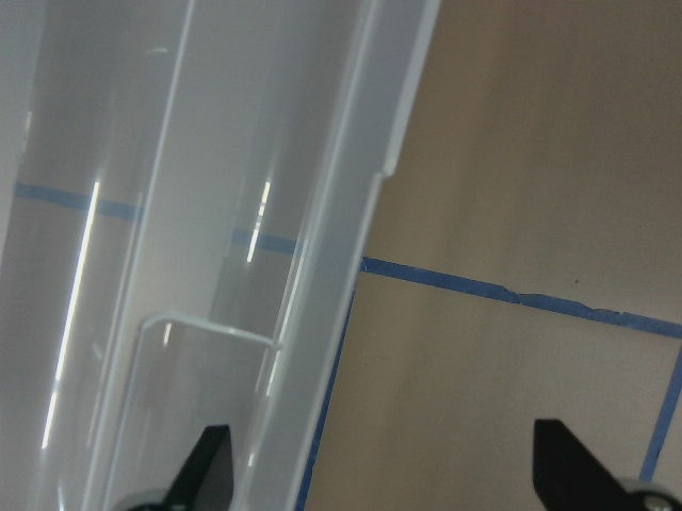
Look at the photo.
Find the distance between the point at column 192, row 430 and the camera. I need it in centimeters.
about 34.2 cm
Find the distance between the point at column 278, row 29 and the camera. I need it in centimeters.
about 30.8 cm
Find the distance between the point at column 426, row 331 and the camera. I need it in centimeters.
about 33.5 cm
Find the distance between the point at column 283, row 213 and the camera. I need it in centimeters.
about 32.3 cm
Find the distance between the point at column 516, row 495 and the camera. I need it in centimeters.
about 35.1 cm
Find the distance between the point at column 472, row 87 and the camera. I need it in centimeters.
about 31.3 cm
